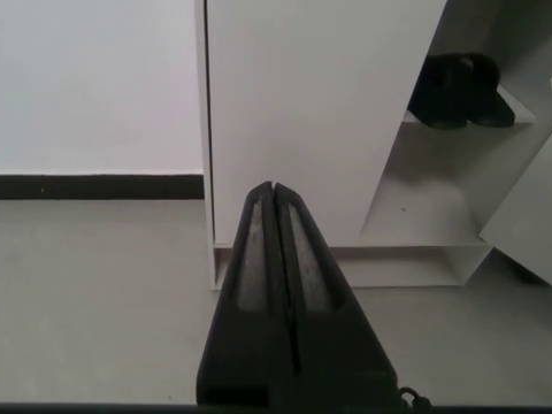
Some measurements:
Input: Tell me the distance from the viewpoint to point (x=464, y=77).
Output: 24.0 inches from the camera.
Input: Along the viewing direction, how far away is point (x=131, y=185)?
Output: It's 32.2 inches away.
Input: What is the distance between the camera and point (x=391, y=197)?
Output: 29.2 inches, roughly.
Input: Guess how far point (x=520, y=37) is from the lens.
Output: Close to 24.5 inches.
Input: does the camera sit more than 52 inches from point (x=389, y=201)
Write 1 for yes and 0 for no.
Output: 0
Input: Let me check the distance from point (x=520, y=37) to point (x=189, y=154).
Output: Approximately 23.9 inches.
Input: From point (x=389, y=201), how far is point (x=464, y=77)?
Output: They're about 9.4 inches apart.
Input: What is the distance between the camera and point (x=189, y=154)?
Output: About 31.2 inches from the camera.
